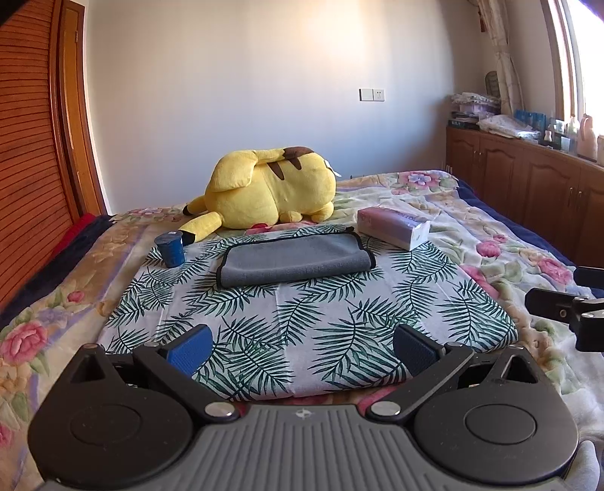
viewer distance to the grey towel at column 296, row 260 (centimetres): 54
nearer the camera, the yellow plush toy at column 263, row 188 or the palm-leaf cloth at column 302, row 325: palm-leaf cloth
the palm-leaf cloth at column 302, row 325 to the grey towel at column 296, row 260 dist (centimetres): 17
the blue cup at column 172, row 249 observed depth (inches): 22
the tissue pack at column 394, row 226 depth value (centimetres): 58
